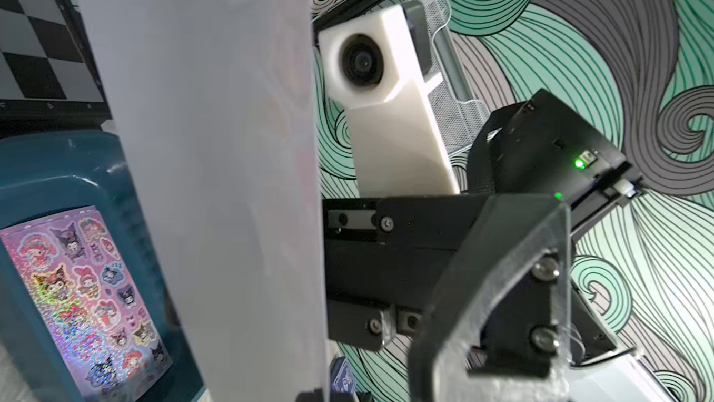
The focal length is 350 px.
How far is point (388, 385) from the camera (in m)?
0.799
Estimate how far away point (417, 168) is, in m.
0.173
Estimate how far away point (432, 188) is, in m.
0.174
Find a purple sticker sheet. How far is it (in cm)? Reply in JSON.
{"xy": [65, 254], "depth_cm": 32.6}
